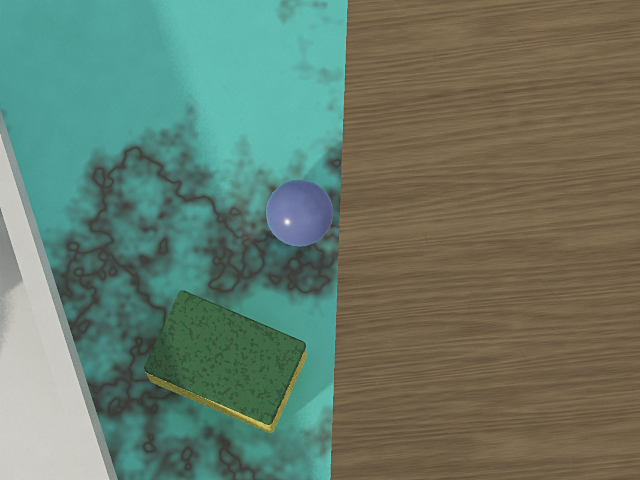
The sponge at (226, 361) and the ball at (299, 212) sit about 10.4 cm from each other.
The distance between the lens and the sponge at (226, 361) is 117.6 cm.
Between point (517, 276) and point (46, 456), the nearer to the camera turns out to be point (46, 456).
